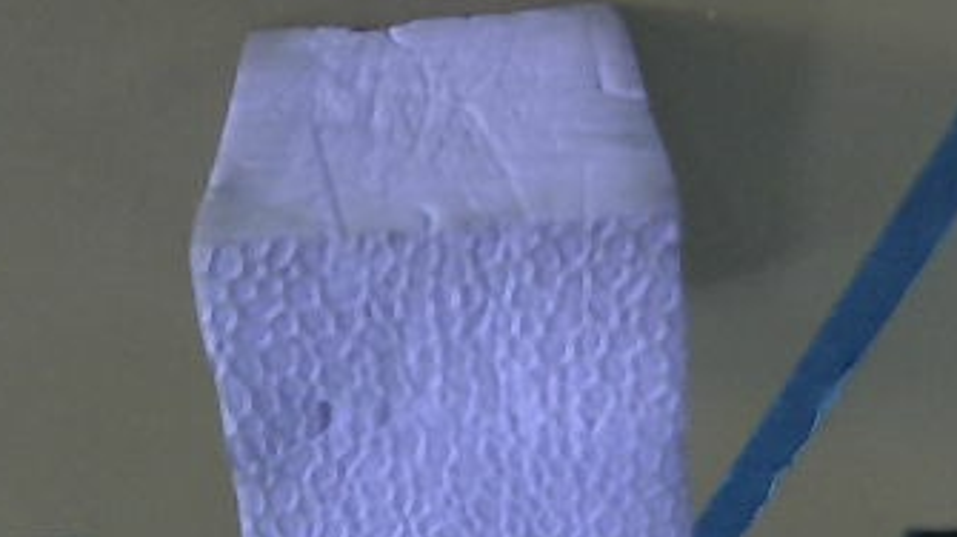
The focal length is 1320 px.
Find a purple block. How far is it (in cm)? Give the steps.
Location: (435, 252)
Edges: (202, 324), (678, 292)
Apparent size = √((678 - 202)² + (324 - 292)²) = 477 px
Actual size ≈ 5.5 cm
Distance = focal length · actual size / apparent size = 1320 · 5.5 / 477 = 15.2 cm
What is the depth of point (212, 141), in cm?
21.9
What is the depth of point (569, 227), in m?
0.148
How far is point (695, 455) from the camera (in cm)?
24.3
